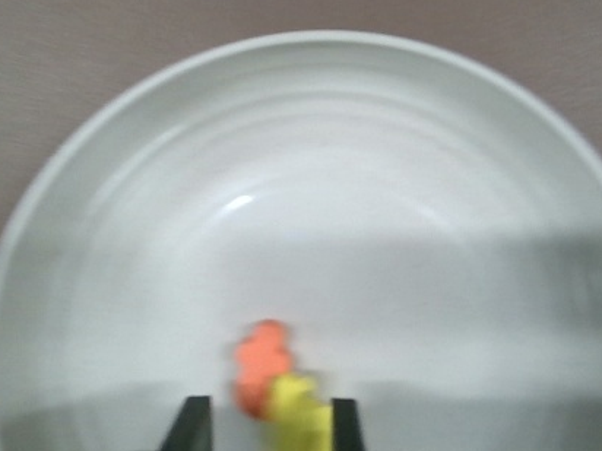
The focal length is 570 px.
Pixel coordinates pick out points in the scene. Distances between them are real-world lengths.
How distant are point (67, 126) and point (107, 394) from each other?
8.7 centimetres

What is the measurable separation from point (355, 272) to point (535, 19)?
0.325 ft

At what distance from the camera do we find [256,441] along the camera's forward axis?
7.21 inches

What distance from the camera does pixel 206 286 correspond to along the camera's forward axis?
0.18 m

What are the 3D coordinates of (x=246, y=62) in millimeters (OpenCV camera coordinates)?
(-15, -45, 158)

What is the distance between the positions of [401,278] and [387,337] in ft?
0.07

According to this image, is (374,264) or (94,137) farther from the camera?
(374,264)

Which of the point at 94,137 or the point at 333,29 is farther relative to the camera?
the point at 333,29

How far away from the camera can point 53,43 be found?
0.589 feet

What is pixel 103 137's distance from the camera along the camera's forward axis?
0.519ft

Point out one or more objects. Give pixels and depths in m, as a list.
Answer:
- beige plate [320,168]: 0.176 m

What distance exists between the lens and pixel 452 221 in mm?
177

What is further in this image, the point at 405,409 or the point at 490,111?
the point at 405,409

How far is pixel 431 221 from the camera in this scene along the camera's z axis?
17.8 centimetres

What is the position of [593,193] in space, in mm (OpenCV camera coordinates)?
(84, -9, 160)

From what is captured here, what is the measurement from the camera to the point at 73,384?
176 millimetres

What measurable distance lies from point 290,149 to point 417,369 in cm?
8.1

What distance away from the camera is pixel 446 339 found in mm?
181
